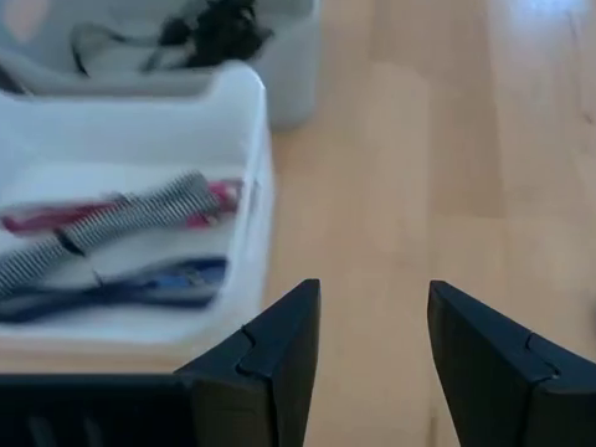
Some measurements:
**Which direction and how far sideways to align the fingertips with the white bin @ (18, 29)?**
21.9 cm left.

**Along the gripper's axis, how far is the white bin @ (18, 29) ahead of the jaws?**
19.2 cm.

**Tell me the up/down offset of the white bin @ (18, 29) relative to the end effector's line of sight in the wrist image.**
8.9 cm up.

